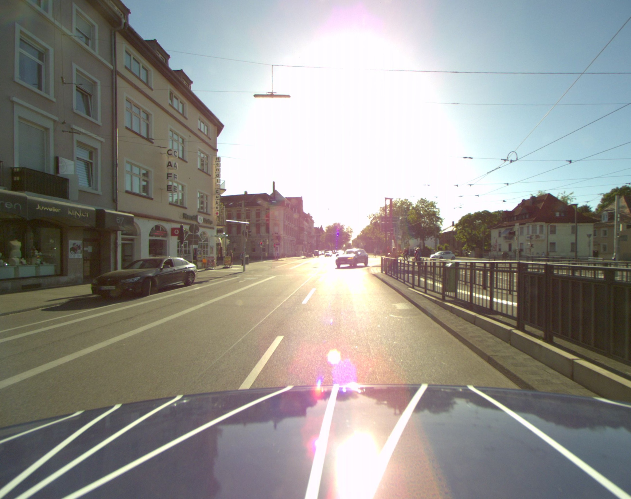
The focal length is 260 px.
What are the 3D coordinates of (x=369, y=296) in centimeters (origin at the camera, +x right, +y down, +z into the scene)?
(194, 166, 898)

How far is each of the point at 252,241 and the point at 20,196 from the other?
47.6 metres

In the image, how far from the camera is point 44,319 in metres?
7.87

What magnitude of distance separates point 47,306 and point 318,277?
36.7 ft

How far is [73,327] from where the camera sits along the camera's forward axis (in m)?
6.80

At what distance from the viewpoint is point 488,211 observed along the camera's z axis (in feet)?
214

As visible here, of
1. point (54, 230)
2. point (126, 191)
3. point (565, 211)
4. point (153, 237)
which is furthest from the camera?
point (565, 211)

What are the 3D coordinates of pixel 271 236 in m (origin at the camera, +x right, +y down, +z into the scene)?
(-9.01, -2.63, 56.69)

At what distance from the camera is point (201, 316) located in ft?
23.9

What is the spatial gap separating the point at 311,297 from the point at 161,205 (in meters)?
15.5

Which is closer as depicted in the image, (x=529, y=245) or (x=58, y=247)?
(x=58, y=247)

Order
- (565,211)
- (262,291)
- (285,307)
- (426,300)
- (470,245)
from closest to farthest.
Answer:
1. (426,300)
2. (285,307)
3. (262,291)
4. (565,211)
5. (470,245)

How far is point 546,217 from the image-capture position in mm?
47138

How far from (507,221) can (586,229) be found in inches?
541

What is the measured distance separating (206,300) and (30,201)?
7691 millimetres

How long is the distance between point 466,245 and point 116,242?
78614 millimetres

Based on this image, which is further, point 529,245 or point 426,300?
point 529,245

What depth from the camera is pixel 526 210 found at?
5038cm

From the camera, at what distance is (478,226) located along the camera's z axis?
6567 centimetres

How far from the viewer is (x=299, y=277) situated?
16.4 metres

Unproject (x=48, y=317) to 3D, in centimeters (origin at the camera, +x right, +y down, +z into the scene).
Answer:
(-744, 192, 800)

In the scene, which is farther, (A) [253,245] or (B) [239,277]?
(A) [253,245]

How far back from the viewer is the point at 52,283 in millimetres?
12581
